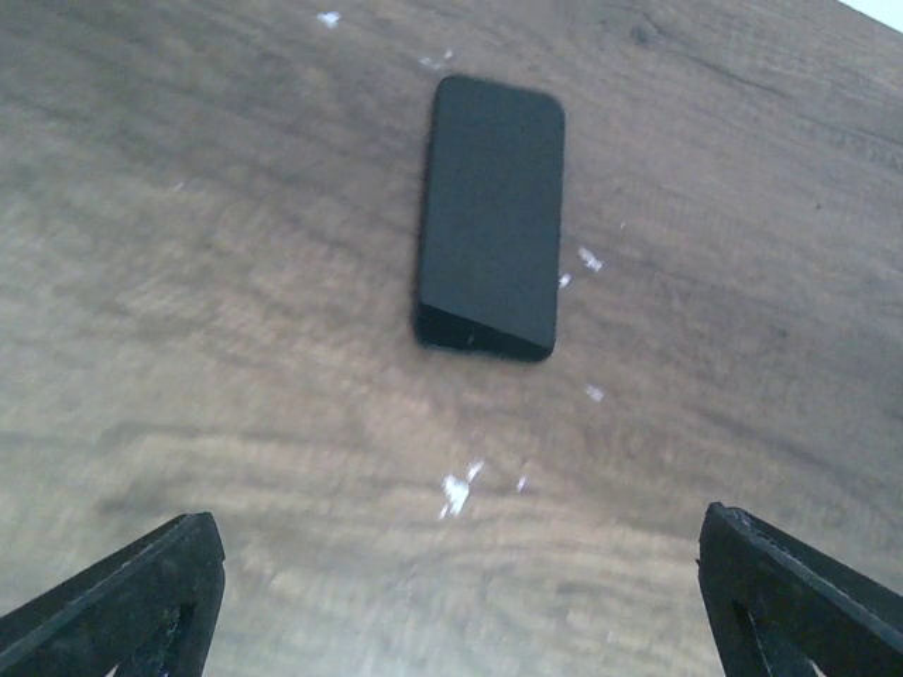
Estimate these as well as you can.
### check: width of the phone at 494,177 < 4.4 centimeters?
no

